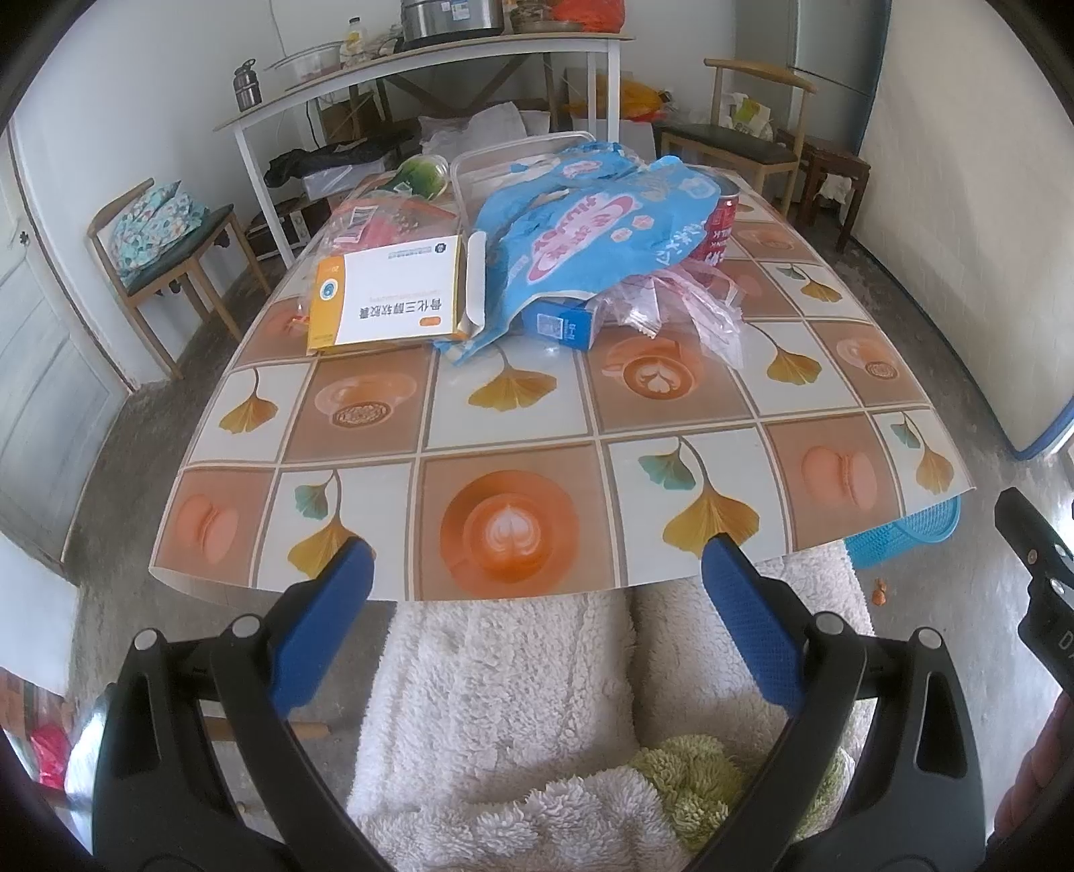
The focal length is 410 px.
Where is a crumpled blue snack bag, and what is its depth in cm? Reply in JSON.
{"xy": [591, 229], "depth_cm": 22.2}
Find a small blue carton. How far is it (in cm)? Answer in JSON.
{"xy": [561, 322], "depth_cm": 25.4}
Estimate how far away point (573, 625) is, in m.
0.221
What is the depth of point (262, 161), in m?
1.404
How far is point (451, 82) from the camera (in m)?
1.566
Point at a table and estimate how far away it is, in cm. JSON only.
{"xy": [430, 430], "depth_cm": 23.5}
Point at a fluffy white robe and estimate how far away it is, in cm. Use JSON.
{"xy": [511, 705], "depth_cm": 19.2}
